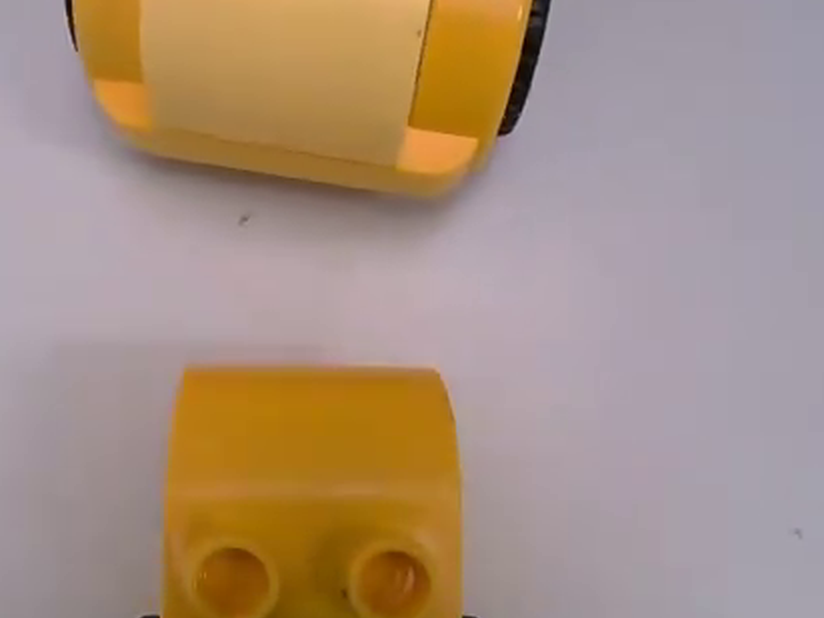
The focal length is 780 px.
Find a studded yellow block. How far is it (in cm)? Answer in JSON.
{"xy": [313, 497], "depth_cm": 8.7}
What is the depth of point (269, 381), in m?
0.10
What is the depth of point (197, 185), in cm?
12.1
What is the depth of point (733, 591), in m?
0.11
